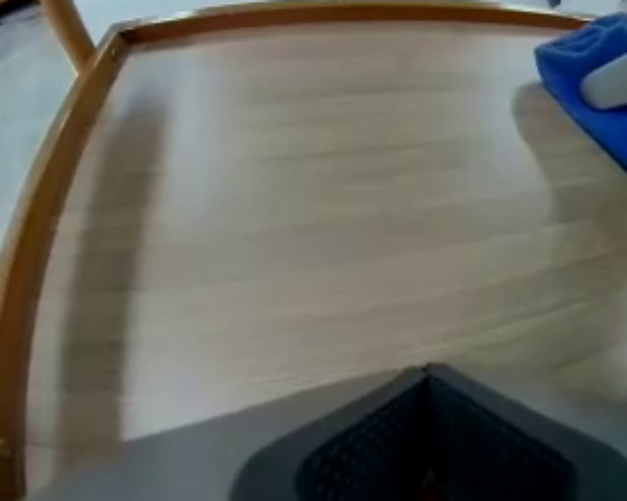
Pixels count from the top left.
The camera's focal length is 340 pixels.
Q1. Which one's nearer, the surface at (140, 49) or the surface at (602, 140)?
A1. the surface at (602, 140)

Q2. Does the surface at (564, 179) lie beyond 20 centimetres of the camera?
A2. nope

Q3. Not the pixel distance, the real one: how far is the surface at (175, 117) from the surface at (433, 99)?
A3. 15.1 centimetres

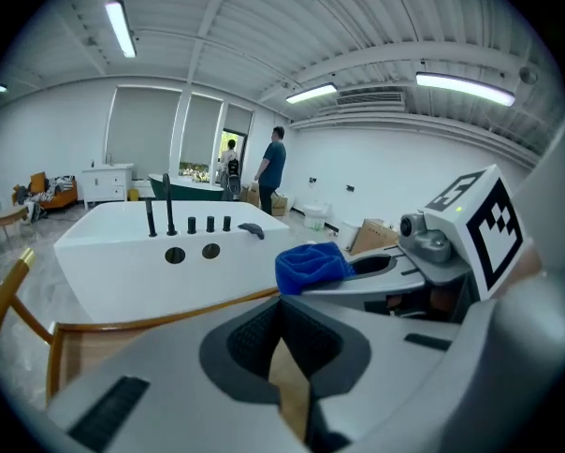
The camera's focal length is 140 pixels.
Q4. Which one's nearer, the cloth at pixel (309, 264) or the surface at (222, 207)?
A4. the cloth at pixel (309, 264)

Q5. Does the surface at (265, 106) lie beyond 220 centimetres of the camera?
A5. yep

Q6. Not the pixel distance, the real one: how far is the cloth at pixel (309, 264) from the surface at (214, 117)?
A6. 415.5 centimetres

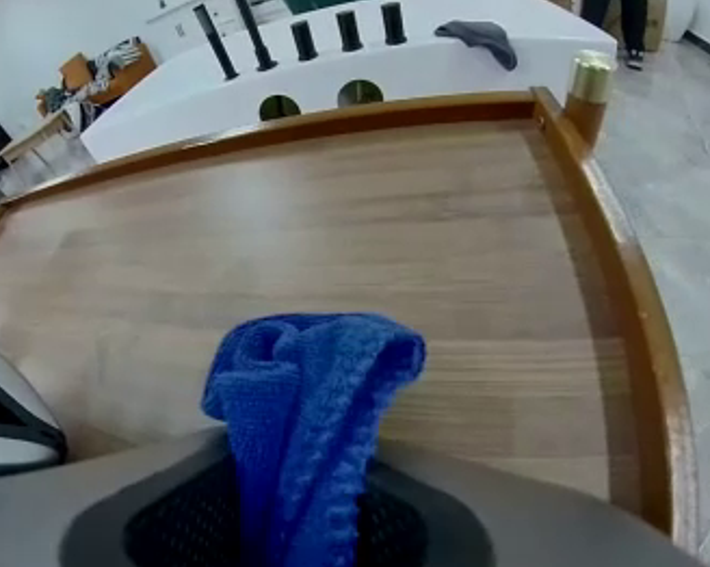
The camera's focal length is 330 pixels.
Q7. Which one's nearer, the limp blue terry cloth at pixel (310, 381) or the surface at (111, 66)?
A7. the limp blue terry cloth at pixel (310, 381)

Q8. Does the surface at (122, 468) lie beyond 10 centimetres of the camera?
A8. nope

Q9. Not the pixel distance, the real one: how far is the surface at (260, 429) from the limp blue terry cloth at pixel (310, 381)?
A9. 1.8 centimetres

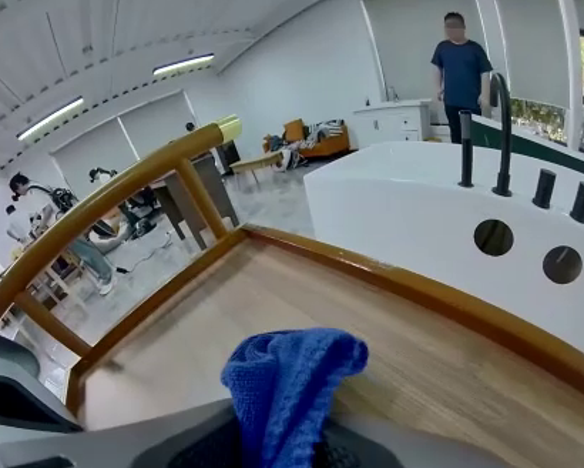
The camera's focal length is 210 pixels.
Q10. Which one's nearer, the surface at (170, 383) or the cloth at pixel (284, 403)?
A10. the cloth at pixel (284, 403)

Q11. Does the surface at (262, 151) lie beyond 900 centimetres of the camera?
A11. nope

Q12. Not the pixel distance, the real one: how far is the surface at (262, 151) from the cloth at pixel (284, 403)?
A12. 579.2 centimetres

